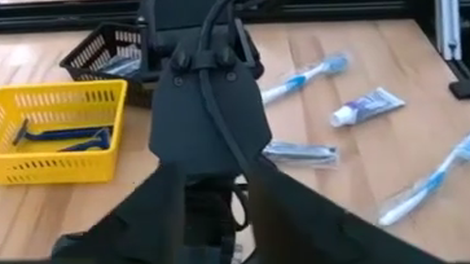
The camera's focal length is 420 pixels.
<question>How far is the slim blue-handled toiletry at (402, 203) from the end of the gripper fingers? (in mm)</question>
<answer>I'd put it at 335 mm.</answer>
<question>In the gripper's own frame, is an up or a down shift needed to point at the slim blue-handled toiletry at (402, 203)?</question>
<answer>The gripper should go down.</answer>
